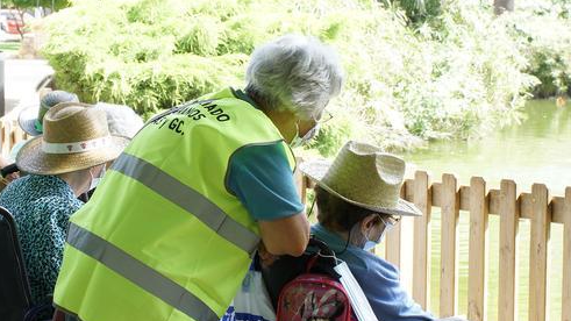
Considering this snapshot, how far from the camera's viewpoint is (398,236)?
262 inches

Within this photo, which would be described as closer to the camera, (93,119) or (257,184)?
(257,184)

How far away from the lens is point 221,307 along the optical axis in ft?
12.9

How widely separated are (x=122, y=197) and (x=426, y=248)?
2838 millimetres

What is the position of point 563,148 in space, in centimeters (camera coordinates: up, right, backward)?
(21, 482, -2479)

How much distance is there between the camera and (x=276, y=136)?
12.6 ft

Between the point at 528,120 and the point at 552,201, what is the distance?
1013 inches

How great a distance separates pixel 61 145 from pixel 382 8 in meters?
19.4

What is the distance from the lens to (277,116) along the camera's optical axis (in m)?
4.01

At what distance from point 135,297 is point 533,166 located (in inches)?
712

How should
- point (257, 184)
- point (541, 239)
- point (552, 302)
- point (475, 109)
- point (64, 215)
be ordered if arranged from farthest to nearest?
1. point (475, 109)
2. point (552, 302)
3. point (541, 239)
4. point (64, 215)
5. point (257, 184)

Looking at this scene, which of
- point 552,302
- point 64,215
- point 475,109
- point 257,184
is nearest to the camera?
point 257,184

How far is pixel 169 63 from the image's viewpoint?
1183cm

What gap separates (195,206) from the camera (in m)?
3.82

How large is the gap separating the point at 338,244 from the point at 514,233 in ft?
6.09

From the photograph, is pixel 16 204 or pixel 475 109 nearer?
pixel 16 204

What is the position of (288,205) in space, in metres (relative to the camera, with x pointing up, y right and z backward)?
(-0.12, 0.01, -3.77)

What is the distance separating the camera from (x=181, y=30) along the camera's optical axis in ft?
40.7

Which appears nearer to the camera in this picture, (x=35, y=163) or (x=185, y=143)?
(x=185, y=143)

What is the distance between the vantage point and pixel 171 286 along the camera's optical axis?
382 centimetres

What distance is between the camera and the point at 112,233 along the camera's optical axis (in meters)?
3.86

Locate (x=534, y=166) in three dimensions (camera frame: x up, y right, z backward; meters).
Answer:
(-0.10, 3.74, -21.43)

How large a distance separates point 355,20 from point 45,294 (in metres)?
13.1
